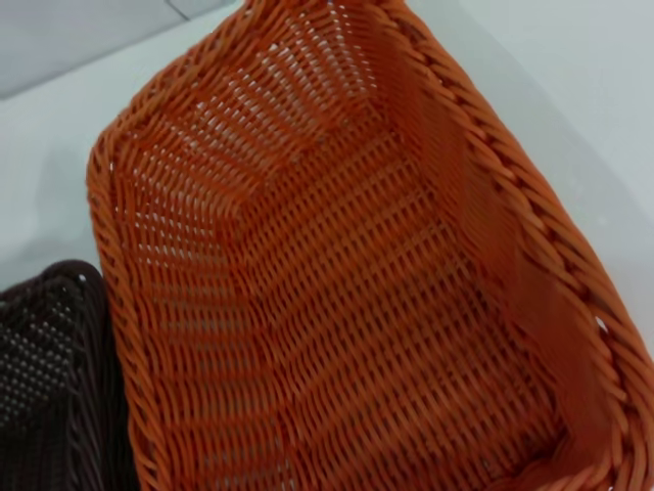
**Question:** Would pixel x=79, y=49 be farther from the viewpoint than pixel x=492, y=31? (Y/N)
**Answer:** Y

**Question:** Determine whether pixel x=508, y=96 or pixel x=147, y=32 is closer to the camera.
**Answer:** pixel x=508, y=96

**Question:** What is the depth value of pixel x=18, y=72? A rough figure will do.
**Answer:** About 0.54 meters.

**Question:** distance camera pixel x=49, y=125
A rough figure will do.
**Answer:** About 0.54 meters.

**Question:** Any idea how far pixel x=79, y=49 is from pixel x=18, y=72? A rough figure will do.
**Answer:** The distance is about 0.07 meters.

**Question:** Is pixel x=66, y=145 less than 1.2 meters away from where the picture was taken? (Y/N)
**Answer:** Y

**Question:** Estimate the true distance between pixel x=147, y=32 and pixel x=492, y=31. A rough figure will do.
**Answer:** Somewhere around 0.28 meters.

